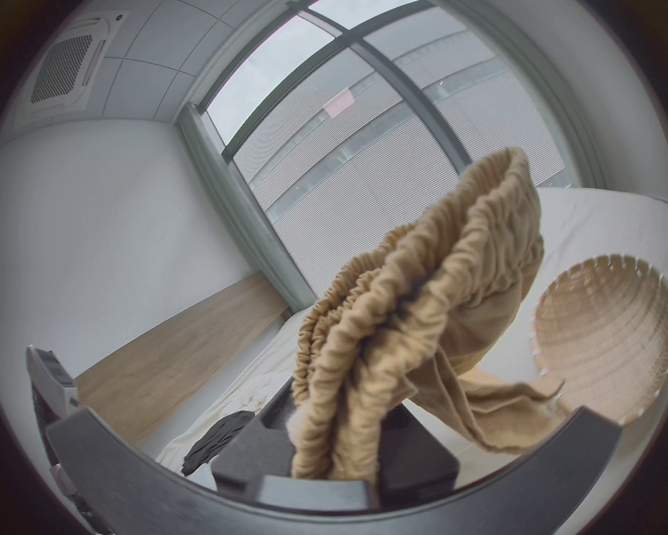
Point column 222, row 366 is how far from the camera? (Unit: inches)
33.2
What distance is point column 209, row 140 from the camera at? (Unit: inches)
46.6
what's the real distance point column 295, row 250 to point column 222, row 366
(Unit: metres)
1.002
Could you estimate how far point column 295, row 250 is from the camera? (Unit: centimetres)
148.6
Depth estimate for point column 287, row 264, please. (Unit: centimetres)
137.6
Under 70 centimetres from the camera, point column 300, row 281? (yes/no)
No
